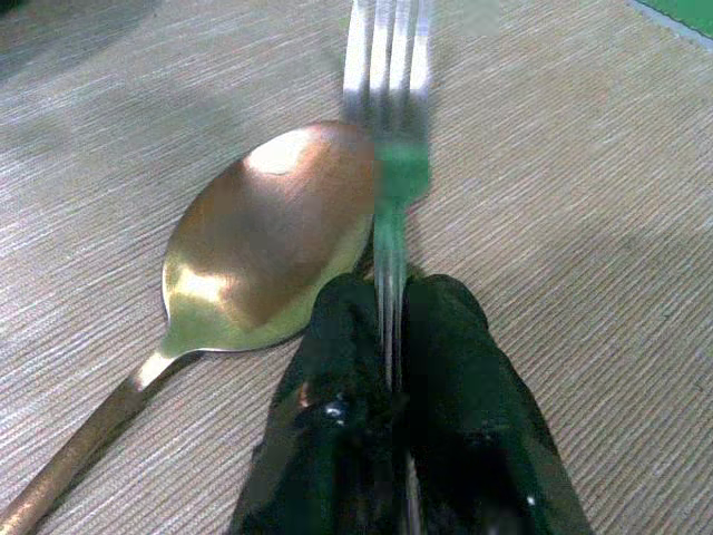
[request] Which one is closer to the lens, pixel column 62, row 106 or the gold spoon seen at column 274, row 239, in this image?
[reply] The gold spoon seen at column 274, row 239
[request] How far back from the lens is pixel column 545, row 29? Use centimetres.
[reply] 16.4 centimetres
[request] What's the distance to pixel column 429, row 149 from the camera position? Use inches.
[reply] 5.2 inches
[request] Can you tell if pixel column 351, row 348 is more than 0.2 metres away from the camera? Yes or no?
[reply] No
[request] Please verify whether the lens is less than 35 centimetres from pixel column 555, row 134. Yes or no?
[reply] Yes
